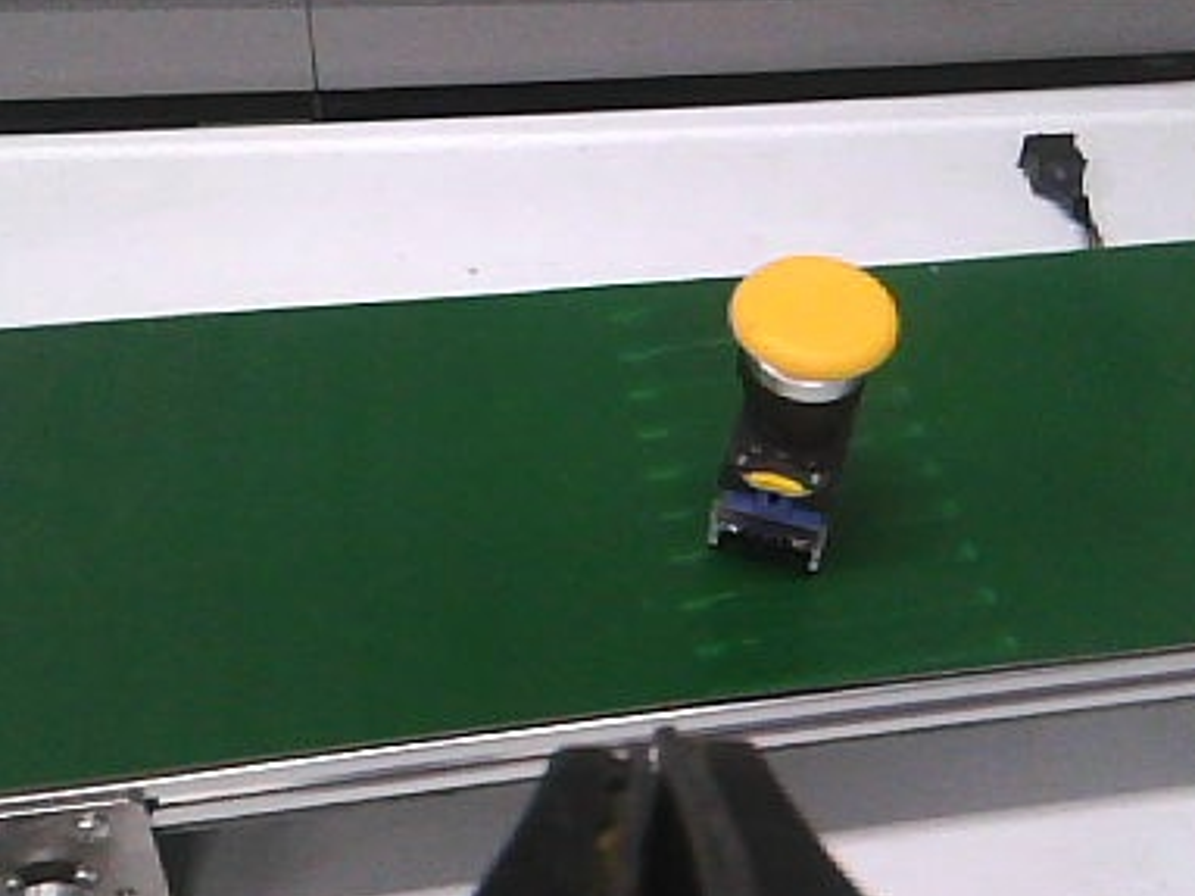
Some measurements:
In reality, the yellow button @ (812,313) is 37 millimeters wide.
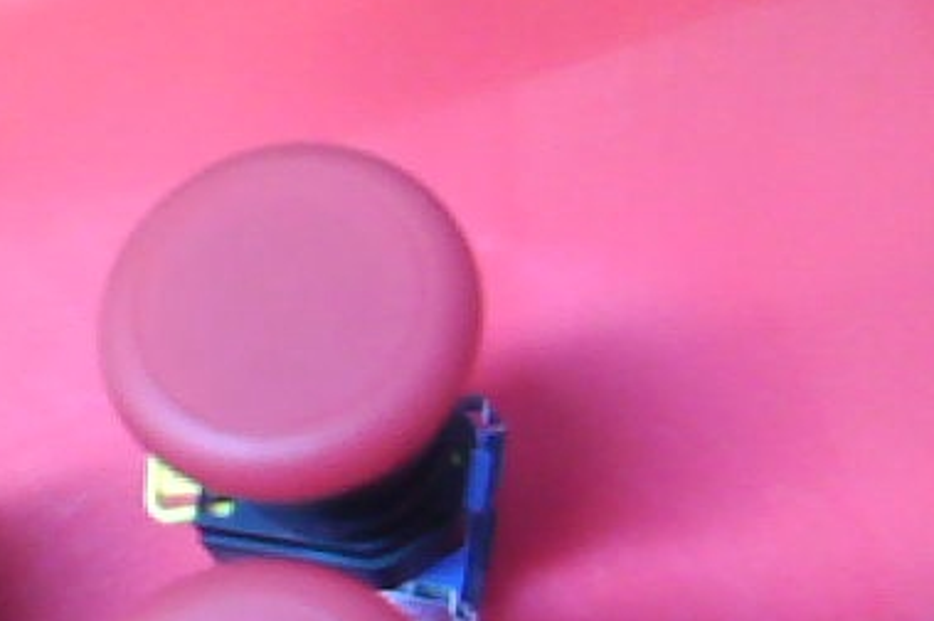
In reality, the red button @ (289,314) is 37 millimeters wide.
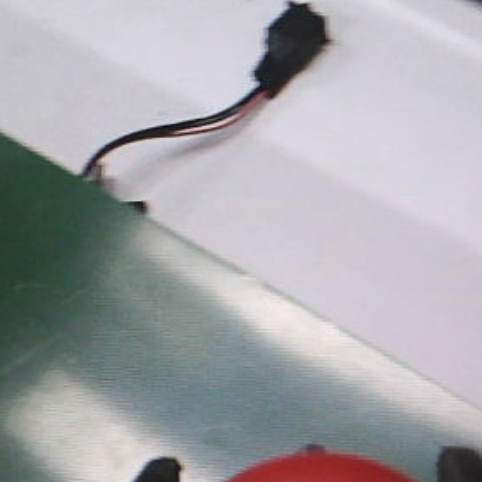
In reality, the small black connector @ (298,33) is 21 millimeters wide.
